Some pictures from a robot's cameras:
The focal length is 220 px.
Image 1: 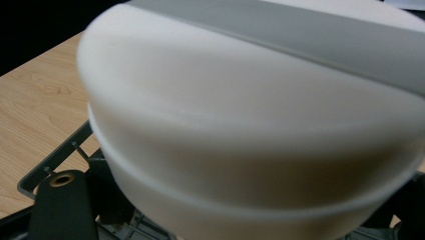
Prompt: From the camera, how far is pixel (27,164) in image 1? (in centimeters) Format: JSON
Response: {"estimate_cm": 25.2}

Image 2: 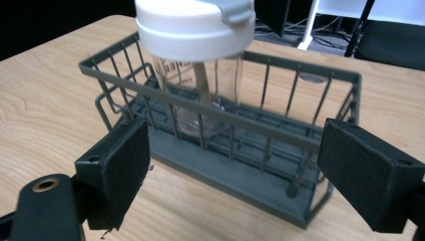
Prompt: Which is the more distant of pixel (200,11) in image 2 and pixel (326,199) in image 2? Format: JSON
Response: {"estimate": "pixel (326,199) in image 2"}

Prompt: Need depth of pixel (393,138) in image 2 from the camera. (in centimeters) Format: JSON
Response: {"estimate_cm": 25.6}

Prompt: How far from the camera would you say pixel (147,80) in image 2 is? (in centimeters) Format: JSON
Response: {"estimate_cm": 28.9}

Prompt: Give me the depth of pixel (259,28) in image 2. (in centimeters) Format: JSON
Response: {"estimate_cm": 192.8}

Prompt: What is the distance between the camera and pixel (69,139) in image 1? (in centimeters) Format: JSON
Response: {"estimate_cm": 13.9}

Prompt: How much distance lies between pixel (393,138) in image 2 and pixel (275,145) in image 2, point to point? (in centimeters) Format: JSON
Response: {"estimate_cm": 15.6}

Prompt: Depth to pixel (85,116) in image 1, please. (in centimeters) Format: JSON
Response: {"estimate_cm": 30.2}

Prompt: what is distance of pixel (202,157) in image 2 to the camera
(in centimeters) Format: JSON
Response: {"estimate_cm": 22.3}

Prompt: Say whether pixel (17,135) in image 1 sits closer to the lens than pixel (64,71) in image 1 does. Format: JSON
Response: {"estimate": true}

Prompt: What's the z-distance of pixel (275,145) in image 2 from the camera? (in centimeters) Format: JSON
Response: {"estimate_cm": 21.7}

